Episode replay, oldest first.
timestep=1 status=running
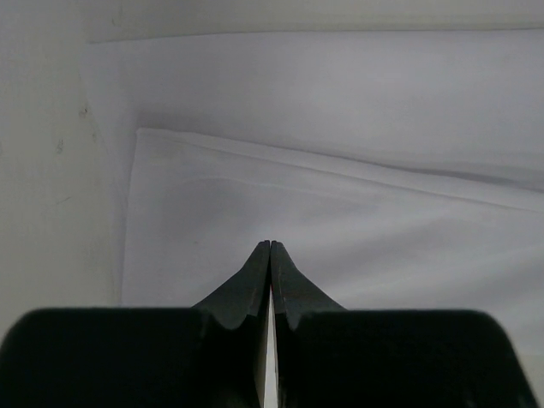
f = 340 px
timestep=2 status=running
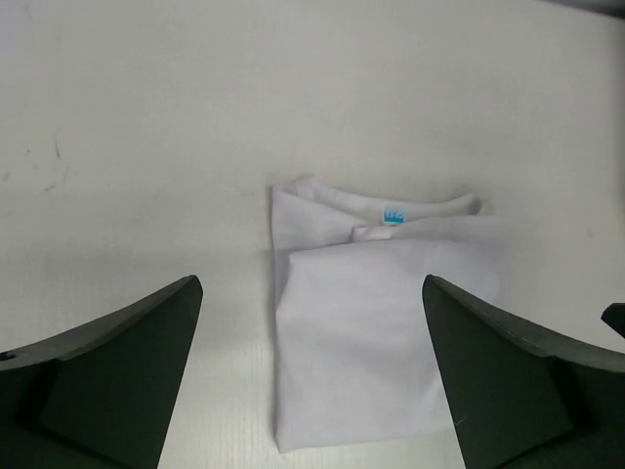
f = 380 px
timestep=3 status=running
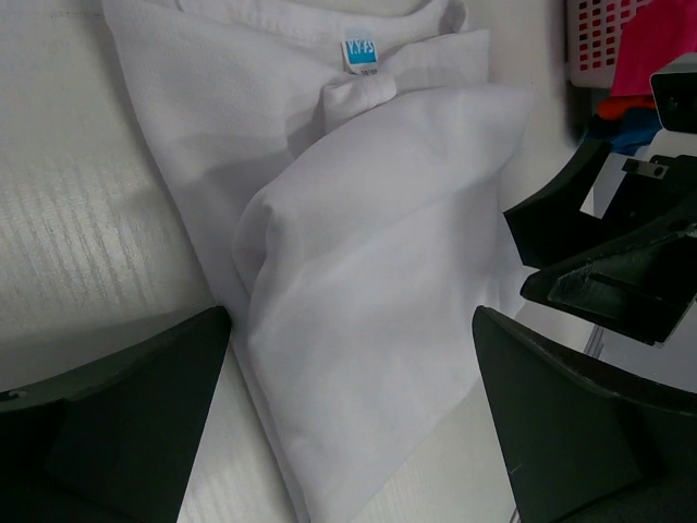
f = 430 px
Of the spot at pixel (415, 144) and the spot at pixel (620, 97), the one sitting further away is the spot at pixel (620, 97).
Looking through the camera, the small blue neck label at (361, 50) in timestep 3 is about 19.8 cm away.
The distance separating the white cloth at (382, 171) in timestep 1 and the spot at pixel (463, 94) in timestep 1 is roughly 5.2 cm.
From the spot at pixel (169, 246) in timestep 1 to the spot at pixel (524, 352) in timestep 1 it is 23.4 cm.
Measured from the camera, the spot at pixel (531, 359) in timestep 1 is 21.6 cm away.
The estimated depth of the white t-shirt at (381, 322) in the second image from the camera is 34.5 cm.
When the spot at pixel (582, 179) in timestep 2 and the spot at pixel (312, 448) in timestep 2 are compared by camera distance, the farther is the spot at pixel (582, 179) in timestep 2.
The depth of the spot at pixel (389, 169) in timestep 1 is 17.4 cm.
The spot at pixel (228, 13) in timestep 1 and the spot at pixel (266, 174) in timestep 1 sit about 7.5 cm from each other.
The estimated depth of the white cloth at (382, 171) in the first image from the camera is 17.4 cm.
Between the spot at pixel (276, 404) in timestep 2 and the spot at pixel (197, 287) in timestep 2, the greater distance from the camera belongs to the spot at pixel (276, 404) in timestep 2.
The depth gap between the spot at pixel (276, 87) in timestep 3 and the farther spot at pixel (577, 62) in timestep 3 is 31.0 cm.
